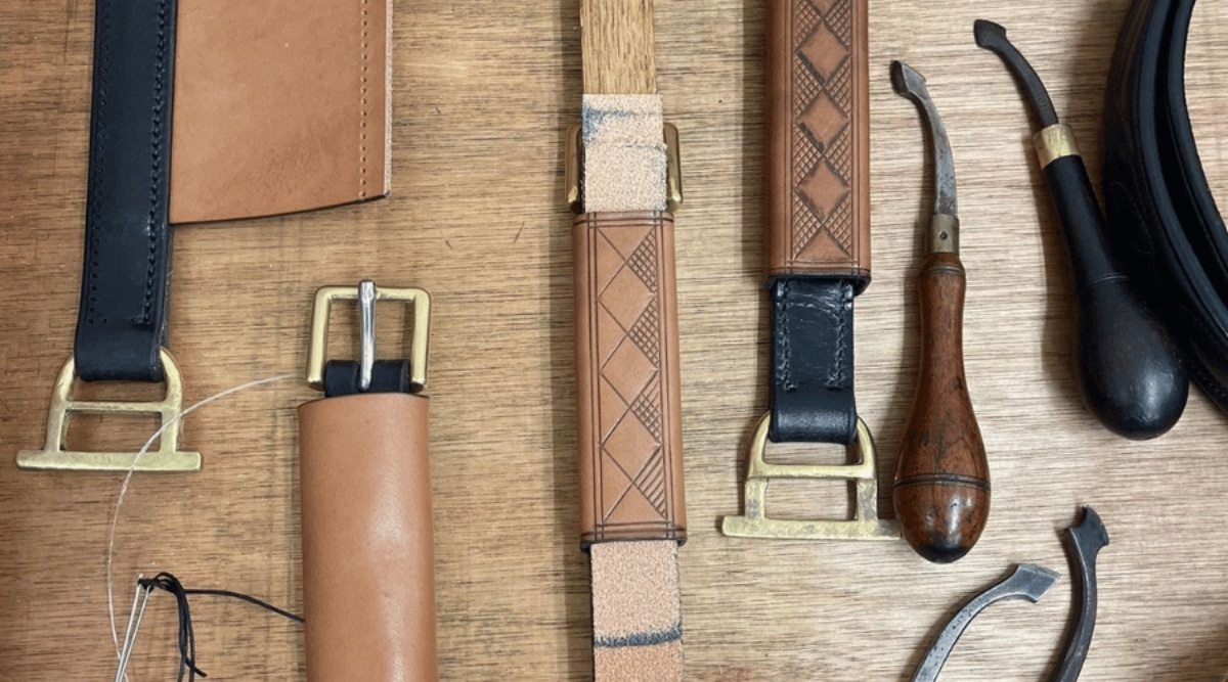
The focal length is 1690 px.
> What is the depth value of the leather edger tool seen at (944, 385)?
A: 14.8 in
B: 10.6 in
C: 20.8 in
C
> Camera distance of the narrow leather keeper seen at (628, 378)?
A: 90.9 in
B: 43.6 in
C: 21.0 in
C
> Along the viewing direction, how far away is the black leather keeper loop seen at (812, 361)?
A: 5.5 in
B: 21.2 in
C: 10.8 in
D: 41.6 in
B
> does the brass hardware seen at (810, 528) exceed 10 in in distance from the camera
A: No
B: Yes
B
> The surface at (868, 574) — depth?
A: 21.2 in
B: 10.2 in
A
